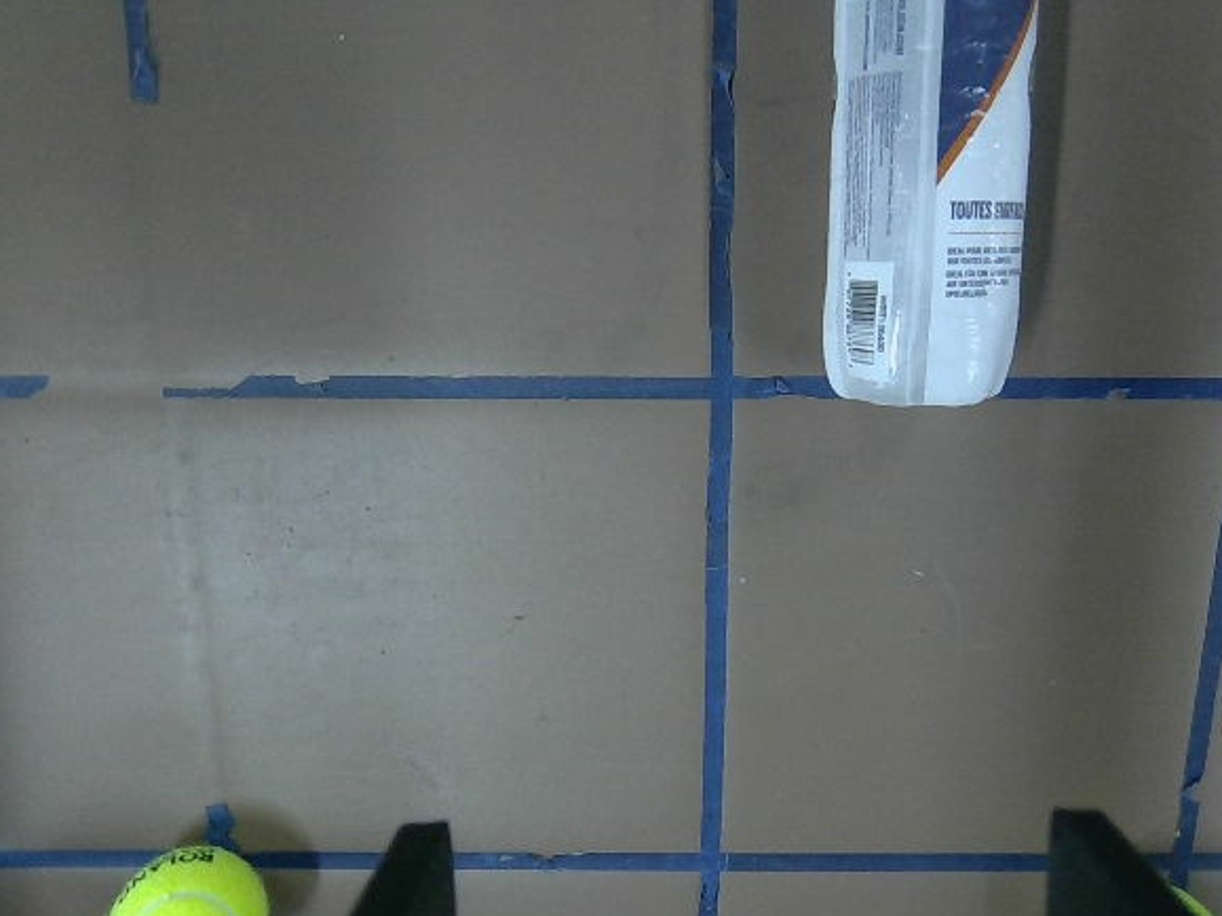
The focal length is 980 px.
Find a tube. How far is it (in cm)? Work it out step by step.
Location: (931, 191)
Endpoints: (830, 188), (1026, 195)
Apparent size = √((1026 - 830)² + (195 - 188)²) = 196 px
Real size ≈ 7.2 cm
Distance = focal length × real size / apparent size = 980 × 7.2 / 196 = 36.0 cm
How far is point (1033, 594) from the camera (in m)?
0.461
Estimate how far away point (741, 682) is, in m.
0.471
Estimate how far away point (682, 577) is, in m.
0.458
